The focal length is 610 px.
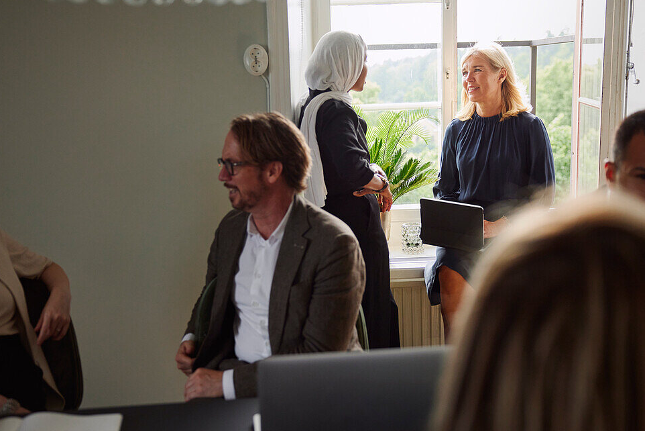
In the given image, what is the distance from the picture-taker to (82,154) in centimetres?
249

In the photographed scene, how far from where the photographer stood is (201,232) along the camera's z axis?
2.57m

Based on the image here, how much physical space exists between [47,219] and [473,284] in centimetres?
244

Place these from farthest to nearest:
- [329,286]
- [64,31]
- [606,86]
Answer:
[606,86] → [64,31] → [329,286]

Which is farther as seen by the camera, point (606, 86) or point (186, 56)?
point (606, 86)

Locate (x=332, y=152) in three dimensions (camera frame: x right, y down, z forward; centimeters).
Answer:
(4, -26, 251)

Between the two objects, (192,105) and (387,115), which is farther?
(387,115)

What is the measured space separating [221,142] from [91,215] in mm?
623

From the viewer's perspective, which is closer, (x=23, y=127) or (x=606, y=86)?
(x=23, y=127)

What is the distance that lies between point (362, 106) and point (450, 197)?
77 centimetres

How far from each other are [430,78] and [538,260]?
3117mm

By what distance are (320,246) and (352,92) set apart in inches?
73.6

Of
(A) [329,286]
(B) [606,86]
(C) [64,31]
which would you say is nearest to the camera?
(A) [329,286]

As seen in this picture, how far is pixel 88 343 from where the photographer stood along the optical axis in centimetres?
257

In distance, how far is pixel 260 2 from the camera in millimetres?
2478

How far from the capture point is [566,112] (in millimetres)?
3610

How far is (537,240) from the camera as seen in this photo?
1.23 ft

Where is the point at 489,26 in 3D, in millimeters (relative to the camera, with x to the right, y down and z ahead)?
(910, -1027, 3329)

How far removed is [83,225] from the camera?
253 cm

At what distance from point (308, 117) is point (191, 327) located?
1.07 meters

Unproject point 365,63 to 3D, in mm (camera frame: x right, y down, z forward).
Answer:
(191, -684, 2742)

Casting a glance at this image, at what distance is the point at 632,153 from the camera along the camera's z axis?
158 centimetres

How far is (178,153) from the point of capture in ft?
8.29
